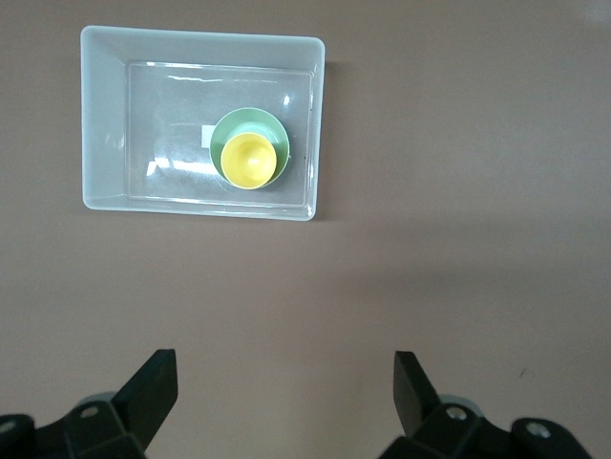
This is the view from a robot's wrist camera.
distance from camera to the spot at (x=484, y=357) - 635 mm
the spot at (x=575, y=141) camera depth - 594 mm
sensor-to-spot at (x=459, y=42) distance - 576 mm
